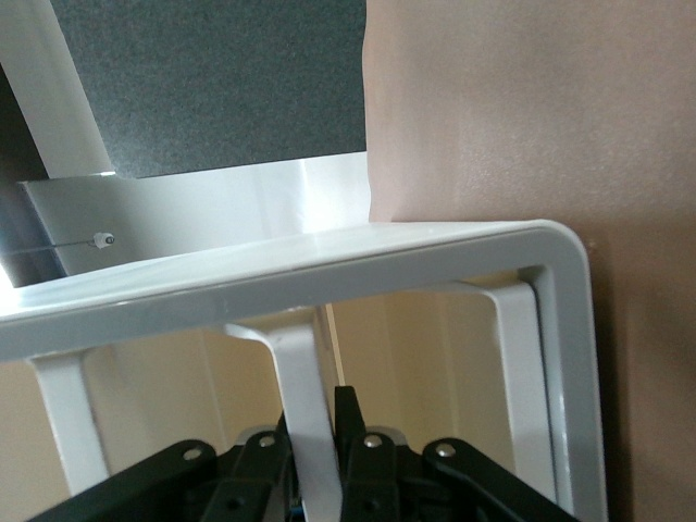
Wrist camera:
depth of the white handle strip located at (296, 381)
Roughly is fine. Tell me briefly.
Along the camera's viewing axis, the white handle strip located at (296, 381) is 12 cm out.
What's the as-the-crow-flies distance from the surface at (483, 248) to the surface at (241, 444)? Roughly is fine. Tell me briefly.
As the crow flies, the surface at (483, 248) to the surface at (241, 444) is 9 cm.
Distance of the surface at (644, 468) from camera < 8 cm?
no
